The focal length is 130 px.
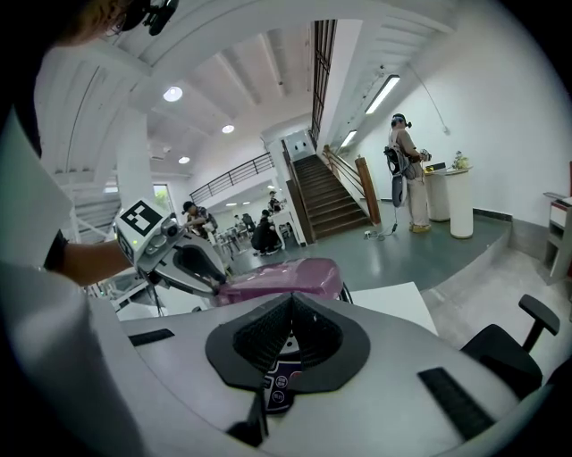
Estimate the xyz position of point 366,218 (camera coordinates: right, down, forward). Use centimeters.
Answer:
(147.2, -18.5, 250.0)

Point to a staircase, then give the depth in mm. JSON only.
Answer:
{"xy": [332, 199], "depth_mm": 3270}

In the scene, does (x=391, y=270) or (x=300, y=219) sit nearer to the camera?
(x=391, y=270)

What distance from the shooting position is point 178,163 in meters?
5.42

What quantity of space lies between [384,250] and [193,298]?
7.005ft

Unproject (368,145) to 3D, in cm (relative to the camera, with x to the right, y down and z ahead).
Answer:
(226.7, -246.6, 338.0)

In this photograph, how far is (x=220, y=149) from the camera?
5897mm

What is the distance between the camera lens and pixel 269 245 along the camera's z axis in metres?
2.99

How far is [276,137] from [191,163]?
493.0 centimetres

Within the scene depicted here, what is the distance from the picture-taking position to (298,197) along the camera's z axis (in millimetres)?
2428

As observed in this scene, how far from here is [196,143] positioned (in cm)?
549.1

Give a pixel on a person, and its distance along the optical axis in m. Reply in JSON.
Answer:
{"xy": [410, 170], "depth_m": 1.249}

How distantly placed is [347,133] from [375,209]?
3.10 meters

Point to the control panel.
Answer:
(278, 386)

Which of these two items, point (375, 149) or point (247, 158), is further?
point (247, 158)

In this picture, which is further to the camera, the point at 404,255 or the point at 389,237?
the point at 389,237

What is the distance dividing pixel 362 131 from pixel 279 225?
12.406 ft

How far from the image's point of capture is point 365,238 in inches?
77.85

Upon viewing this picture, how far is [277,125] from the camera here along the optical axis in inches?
221.93

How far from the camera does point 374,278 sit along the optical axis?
1.14 metres
